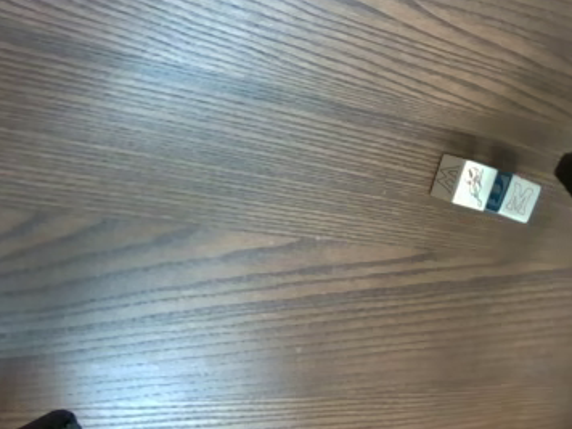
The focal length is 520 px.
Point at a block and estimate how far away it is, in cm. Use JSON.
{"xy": [463, 185], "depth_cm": 35.3}
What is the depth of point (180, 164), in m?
0.302
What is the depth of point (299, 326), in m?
0.368
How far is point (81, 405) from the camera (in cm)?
32.1
